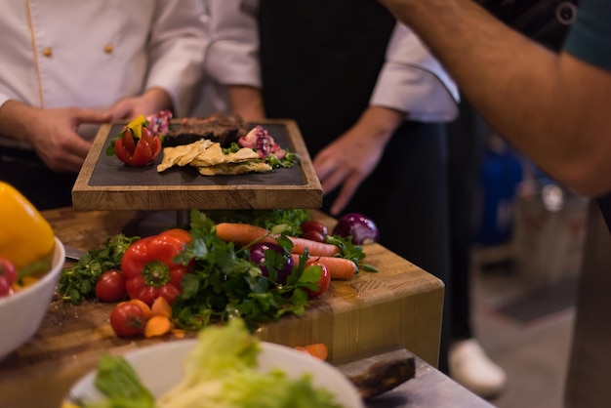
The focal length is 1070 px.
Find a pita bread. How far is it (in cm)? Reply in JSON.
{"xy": [213, 159], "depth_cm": 164.0}
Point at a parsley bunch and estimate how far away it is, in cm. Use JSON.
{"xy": [232, 283], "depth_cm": 148.5}
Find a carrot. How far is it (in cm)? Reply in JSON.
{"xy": [264, 236], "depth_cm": 153.9}
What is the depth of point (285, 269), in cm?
153.6
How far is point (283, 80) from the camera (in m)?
2.29
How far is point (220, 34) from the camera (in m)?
2.32
